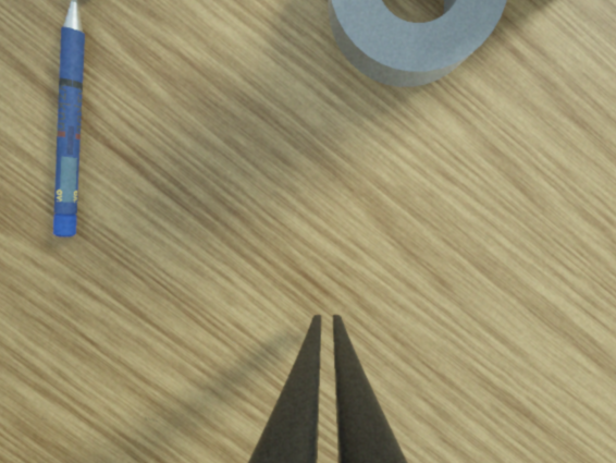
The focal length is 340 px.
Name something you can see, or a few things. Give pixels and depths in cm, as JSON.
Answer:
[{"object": "pen", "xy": [69, 123], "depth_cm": 14.5}]

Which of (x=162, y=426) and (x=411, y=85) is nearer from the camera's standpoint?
(x=411, y=85)

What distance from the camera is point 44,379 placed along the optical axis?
16.7cm

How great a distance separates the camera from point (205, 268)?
15.8cm

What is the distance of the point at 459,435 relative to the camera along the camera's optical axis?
162mm

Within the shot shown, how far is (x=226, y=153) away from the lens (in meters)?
0.151

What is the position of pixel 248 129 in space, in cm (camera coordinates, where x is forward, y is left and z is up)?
(15.0, 2.6, 4.5)

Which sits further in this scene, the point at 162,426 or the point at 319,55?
the point at 162,426

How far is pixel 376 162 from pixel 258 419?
5.16 inches

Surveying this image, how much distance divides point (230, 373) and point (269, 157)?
0.101 m

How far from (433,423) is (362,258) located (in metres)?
0.086

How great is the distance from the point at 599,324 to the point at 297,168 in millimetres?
156

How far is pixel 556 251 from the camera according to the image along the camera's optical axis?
151 millimetres

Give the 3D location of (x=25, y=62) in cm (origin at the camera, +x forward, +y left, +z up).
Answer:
(15.0, 12.1, 7.3)

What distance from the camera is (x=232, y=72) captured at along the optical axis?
0.147m

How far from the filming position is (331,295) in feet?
0.515

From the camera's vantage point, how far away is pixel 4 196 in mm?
157
